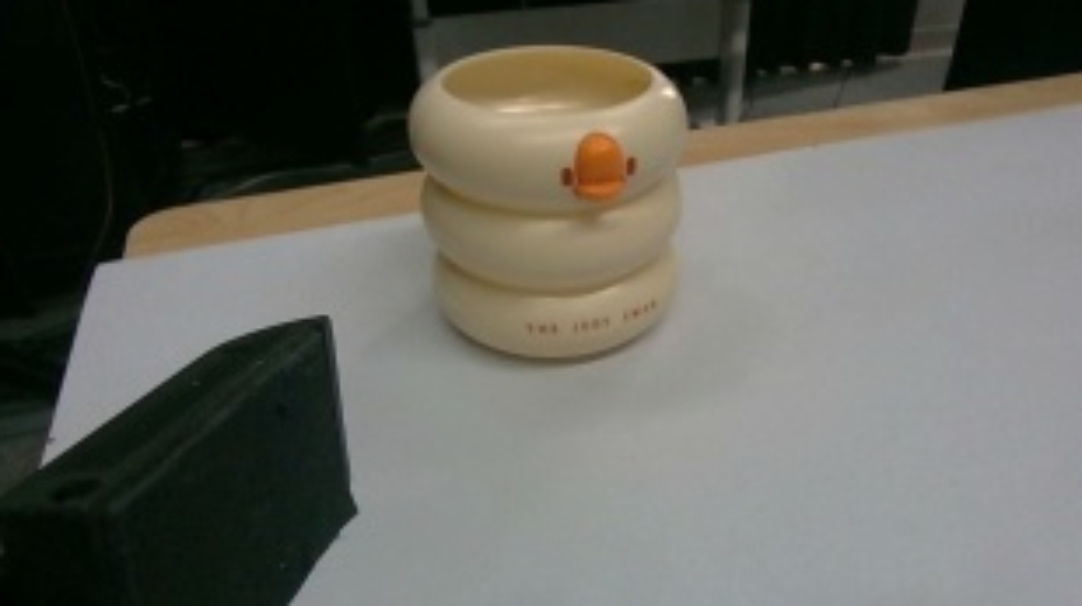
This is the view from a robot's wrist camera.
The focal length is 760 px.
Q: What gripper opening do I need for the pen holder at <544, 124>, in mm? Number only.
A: 97
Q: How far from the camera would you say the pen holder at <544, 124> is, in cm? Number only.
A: 25.1
